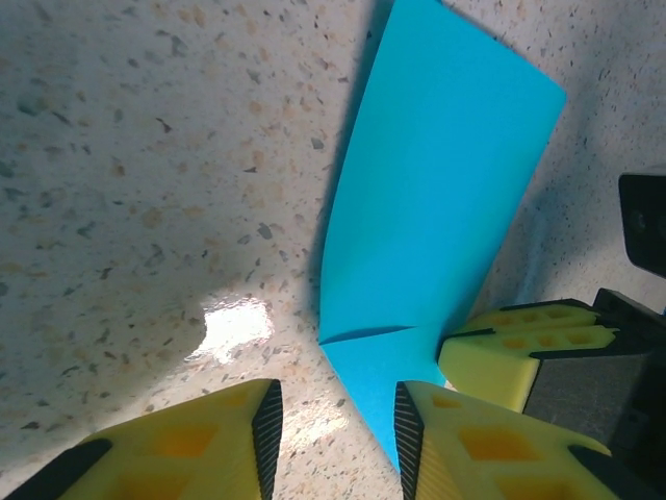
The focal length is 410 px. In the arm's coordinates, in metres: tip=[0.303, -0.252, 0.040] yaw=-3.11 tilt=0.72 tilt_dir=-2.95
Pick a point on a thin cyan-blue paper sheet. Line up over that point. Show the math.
Thin cyan-blue paper sheet: pixel (456, 119)
Spot straight below the gripper: (268, 341)
Offset right in the picture: about 0.075 m
Offset up in the picture: about 0.058 m
Picture right, in the arm's axes = (cos(yaw), sin(yaw)) = (cos(-3.11), sin(-3.11)) = (-1.000, -0.032)
Picture up, in the arm's axes = (-sin(yaw), cos(yaw)) = (0.032, -1.000)
Move = offset right * picture right + offset up * picture up = 0.075 * (-1.000, -0.032) + 0.058 * (0.032, -1.000) = (-0.073, -0.060) m
New position = tip + move = (0.303, -0.252) + (-0.073, -0.060) = (0.230, -0.312) m
Length of the move = sqrt((-0.073)^2 + (-0.060)^2) = 0.094 m
Lined up before the move (within 0.02 m)? 0.094 >= 0.02, so no
